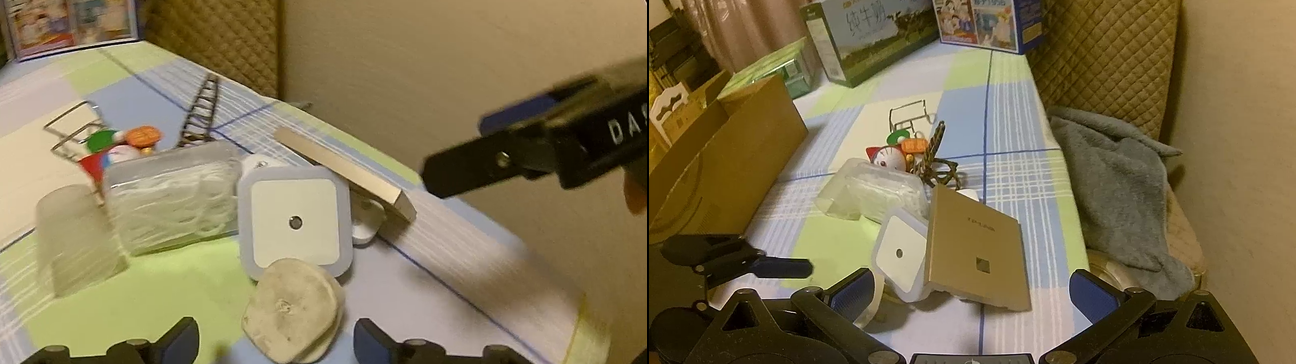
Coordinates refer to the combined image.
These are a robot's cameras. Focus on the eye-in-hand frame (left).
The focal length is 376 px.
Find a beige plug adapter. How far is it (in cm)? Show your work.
Position in the image: (292, 312)
Opposite edges: (271, 360), (317, 267)
Span in pixels = √((317 − 271)² + (360 − 267)²) = 104 px
Real span ≈ 5.1 cm
Distance = focal length × real span ÷ span in pixels = 376 × 5.1 ÷ 104 = 18.4 cm
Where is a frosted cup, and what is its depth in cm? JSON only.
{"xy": [79, 240], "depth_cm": 23.8}
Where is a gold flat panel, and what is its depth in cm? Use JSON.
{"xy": [348, 175], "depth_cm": 20.6}
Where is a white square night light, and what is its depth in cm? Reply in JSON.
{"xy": [293, 222], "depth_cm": 20.9}
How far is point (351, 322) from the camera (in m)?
0.211
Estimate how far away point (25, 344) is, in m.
0.183
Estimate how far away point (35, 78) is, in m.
0.421
